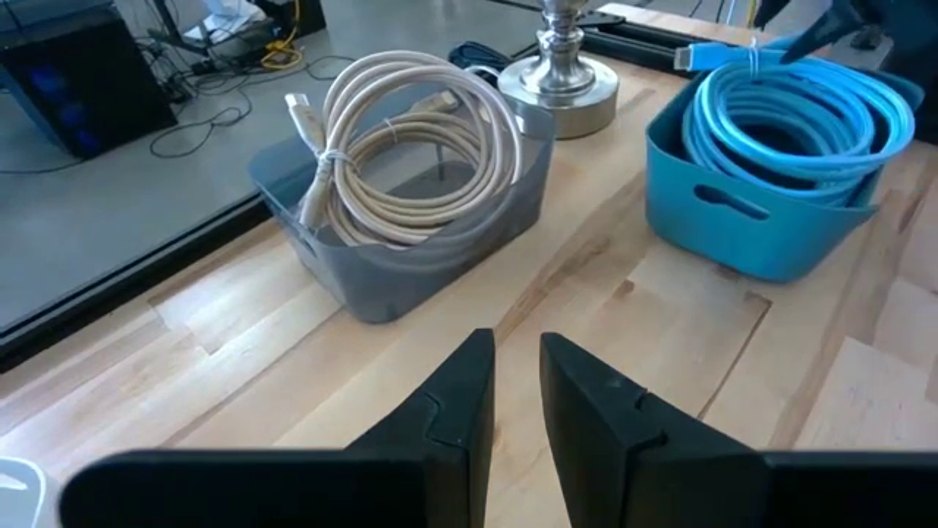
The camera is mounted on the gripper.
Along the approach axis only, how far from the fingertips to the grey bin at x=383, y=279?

about 17.4 cm

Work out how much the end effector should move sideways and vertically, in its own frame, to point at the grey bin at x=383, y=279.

6.6 cm to the left, then 5.1 cm down

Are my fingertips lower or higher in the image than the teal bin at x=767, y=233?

lower

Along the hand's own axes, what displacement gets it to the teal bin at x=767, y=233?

17.5 cm to the right, then 2.6 cm down, then 19.2 cm forward

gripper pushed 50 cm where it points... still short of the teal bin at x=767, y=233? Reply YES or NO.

NO

